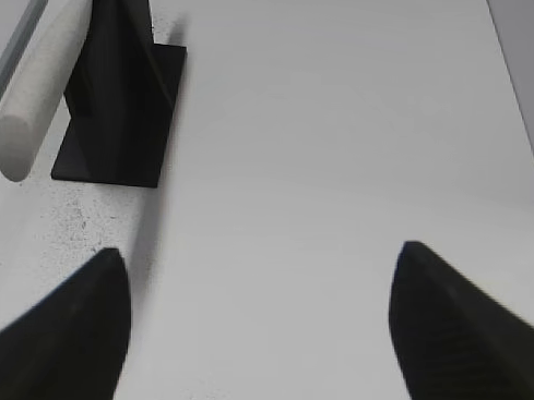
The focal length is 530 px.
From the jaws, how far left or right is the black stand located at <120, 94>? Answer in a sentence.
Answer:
The off-center distance of the black stand located at <120, 94> from the gripper centerline is 9.7 cm left.
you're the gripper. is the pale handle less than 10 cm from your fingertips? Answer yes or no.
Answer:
no
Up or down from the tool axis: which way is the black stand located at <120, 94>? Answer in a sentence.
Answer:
To aim directly at the black stand located at <120, 94>, the end effector must shift, in its own frame, down.
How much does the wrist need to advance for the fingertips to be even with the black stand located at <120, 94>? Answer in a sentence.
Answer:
Only counting the approach direction, the black stand located at <120, 94> is forward of the fingertip plane by 27.2 cm.
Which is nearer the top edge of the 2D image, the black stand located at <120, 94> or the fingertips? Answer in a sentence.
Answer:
The black stand located at <120, 94> is closer to the top edge than the fingertips.
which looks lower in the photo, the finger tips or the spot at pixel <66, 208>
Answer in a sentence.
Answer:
In the photo, the finger tips appear lower than the spot at pixel <66, 208>.
